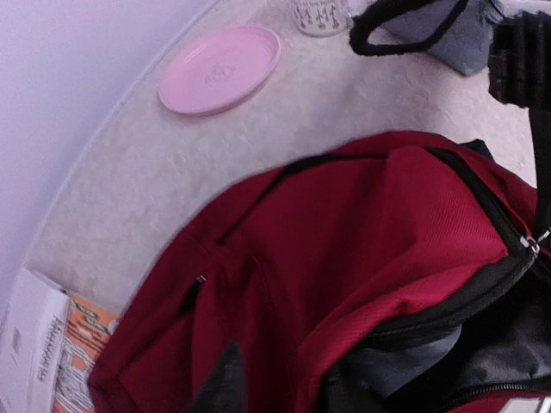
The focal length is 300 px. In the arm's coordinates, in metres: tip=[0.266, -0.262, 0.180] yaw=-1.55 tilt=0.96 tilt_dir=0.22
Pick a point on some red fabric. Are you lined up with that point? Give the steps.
Red fabric: pixel (325, 234)
Going straight down, the gripper lands at: (335, 351)
Gap right in the image ≈ 0.003 m
Gap up in the image ≈ 0.098 m
Image right, in the arm's axes = (cos(yaw), sin(yaw)) = (cos(-1.55), sin(-1.55)) = (0.021, -1.000)
Image up, in the arm's axes = (-sin(yaw), cos(yaw)) = (1.000, 0.021)
Move = gap right × image right + gap up × image up = 0.003 × (0.021, -1.000) + 0.098 × (1.000, 0.021) = (0.098, -0.001) m
Goal = tip + move = (0.266, -0.262) + (0.098, -0.001) = (0.364, -0.263) m
Length of the move = √(0.098² + (-0.001)²) = 0.098 m
Lined up (within 0.02 m)? 0.098 ≥ 0.02, so no
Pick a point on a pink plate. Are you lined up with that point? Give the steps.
Pink plate: pixel (226, 66)
Going straight down, the gripper lands at: (335, 351)
Gap right in the image ≈ -0.120 m
Gap up in the image ≈ 0.400 m
Image right, in the arm's axes = (cos(yaw), sin(yaw)) = (cos(-1.55), sin(-1.55)) = (0.021, -1.000)
Image up, in the arm's axes = (-sin(yaw), cos(yaw)) = (1.000, 0.021)
Move = gap right × image right + gap up × image up = -0.120 × (0.021, -1.000) + 0.400 × (1.000, 0.021) = (0.397, 0.128) m
Goal = tip + move = (0.266, -0.262) + (0.397, 0.128) = (0.663, -0.134) m
Length of the move = √(0.397² + 0.128²) = 0.417 m
Lined up (within 0.02 m)? 0.417 ≥ 0.02, so no
